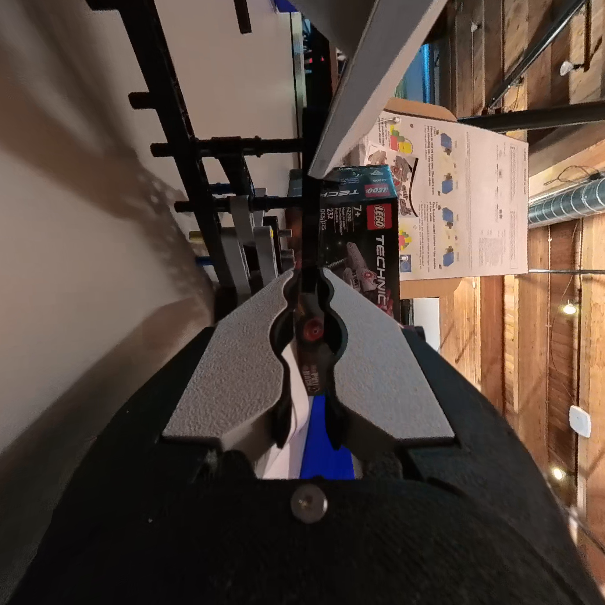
Operator: is the printed sheet at x=471, y=204 nearer to camera compared to the spot at x=267, y=227
Robot: No
Operator: How far away from the viewer does the spot at x=316, y=239 sit?
Robot: About 0.130 m
Operator: camera to the spot at x=495, y=74 distance pls
Robot: About 4.746 m
Operator: The spot at x=189, y=597 vs the spot at x=53, y=285, which is nearer the lens?
Robot: The spot at x=189, y=597
Operator: does the spot at x=501, y=262 sit further than 0.4 m away from the lens
Robot: Yes
Operator: depth of the spot at x=52, y=421
Robot: About 0.078 m
